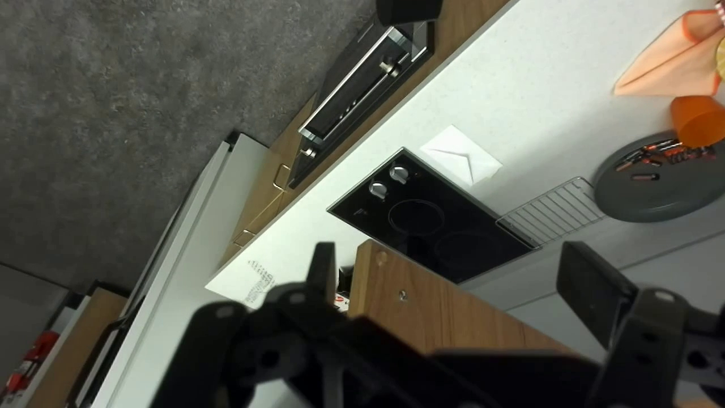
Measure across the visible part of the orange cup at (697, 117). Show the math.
Physical span: about 8.4 cm
Edges: (697, 96), (697, 147)
Span in pixels = 147 - 96 = 51 px
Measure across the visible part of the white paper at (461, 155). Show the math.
Physical span: about 8.9 cm
Edges: (449, 172), (473, 141)
Span in pixels = sqrt((473 - 449)^2 + (172 - 141)^2) = 39 px
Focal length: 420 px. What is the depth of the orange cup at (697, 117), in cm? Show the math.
Depth = focal length * physical span / span in pixels = 420 * 8.4 / 51 = 69.2 cm
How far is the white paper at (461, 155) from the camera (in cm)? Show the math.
Depth = focal length * physical span / span in pixels = 420 * 8.9 / 39 = 95.8 cm
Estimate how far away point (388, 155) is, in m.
0.920
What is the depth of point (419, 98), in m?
0.805
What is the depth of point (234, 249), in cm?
142.4
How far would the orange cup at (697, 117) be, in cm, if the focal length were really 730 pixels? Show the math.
Depth = focal length * physical span / span in pixels = 730 * 8.4 / 51 = 120.2 cm
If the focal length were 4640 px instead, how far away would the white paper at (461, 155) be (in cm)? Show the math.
Depth = focal length * physical span / span in pixels = 4640 * 8.9 / 39 = 1058.9 cm
